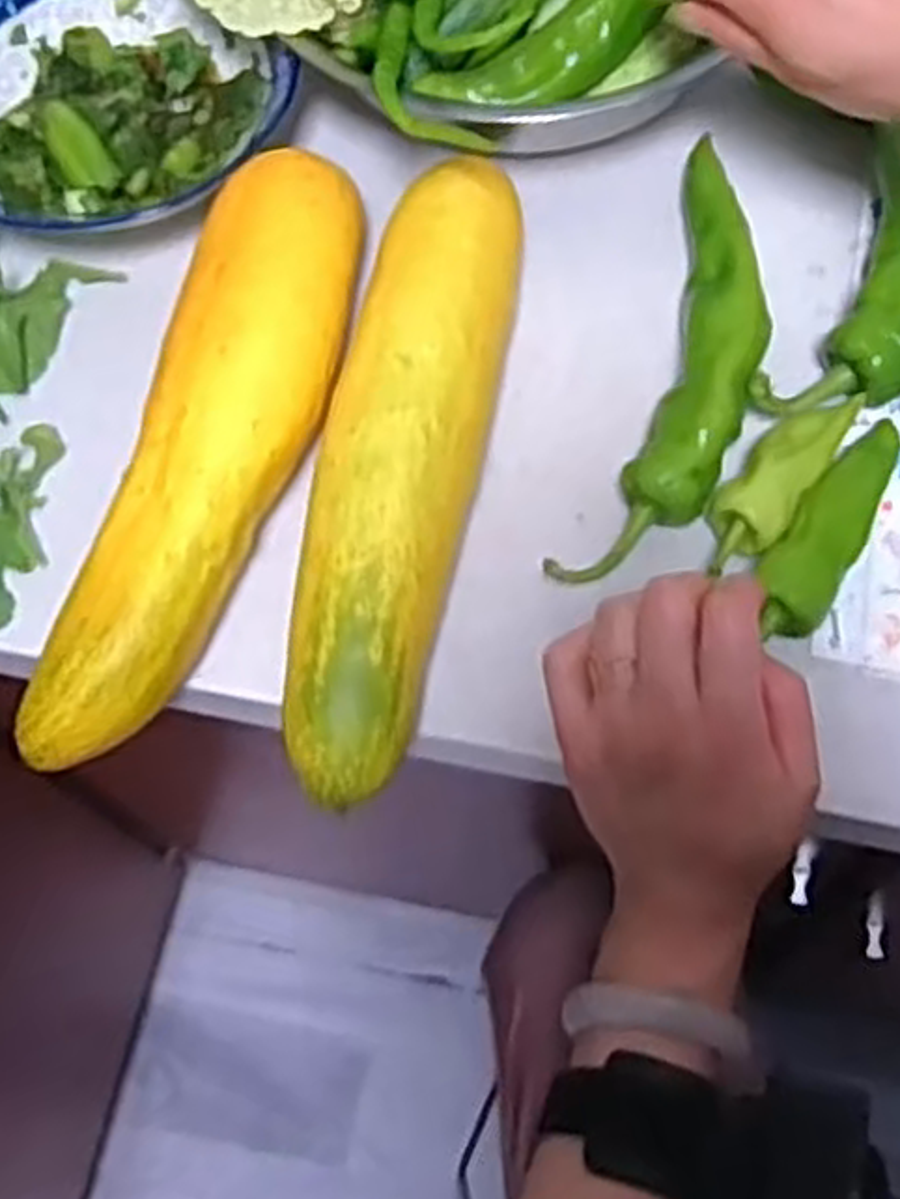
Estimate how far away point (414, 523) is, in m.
0.468
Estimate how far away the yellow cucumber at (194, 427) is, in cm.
48.6
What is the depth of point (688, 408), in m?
0.519
